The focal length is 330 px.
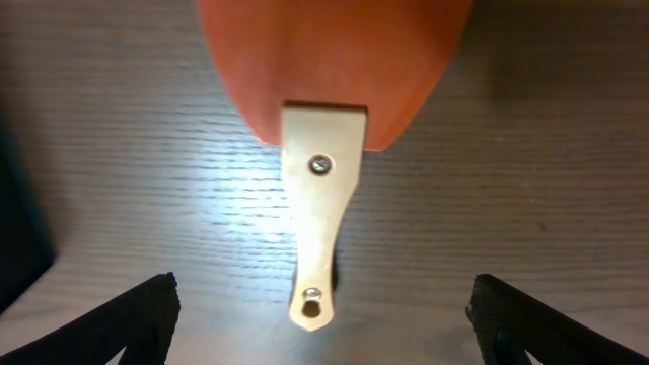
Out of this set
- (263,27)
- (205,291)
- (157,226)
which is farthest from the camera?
(205,291)

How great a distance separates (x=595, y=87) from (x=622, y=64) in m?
0.011

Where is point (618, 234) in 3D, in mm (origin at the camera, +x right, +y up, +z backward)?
(156, -28, -171)

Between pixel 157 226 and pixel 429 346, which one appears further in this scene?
pixel 429 346

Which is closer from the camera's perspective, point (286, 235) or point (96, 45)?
point (96, 45)

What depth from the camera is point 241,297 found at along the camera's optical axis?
0.197m

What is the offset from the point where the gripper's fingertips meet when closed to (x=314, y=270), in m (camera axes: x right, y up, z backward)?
(-0.003, -0.010, -0.072)

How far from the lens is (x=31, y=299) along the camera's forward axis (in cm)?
20.1

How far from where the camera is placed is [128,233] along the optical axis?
6.95 inches

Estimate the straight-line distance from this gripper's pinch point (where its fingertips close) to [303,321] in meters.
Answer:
0.099

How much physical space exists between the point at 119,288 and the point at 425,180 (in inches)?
7.34

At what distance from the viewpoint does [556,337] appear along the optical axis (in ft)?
0.221

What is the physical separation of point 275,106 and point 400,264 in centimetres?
11.1

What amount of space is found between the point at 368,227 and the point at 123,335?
12.0cm

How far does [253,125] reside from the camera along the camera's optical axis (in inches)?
5.22

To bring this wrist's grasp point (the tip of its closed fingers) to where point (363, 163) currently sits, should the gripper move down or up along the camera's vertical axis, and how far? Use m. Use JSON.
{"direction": "up", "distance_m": 0.043}

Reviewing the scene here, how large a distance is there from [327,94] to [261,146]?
4.3 centimetres

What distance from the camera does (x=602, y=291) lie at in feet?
0.622

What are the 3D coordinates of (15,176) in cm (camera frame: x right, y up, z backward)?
(-15.1, 0.2, -16.1)

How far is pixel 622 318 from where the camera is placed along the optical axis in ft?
0.653

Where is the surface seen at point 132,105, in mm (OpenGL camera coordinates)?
(-84, 33, -144)

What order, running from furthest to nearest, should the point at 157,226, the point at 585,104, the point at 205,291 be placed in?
the point at 205,291, the point at 157,226, the point at 585,104

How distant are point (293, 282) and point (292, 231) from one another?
2.9cm

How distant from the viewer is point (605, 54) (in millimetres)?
131

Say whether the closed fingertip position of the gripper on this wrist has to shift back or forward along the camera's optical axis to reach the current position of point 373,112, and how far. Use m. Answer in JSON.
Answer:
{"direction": "forward", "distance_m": 0.035}

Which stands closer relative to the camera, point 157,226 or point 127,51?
point 127,51

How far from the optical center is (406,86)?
0.410 ft
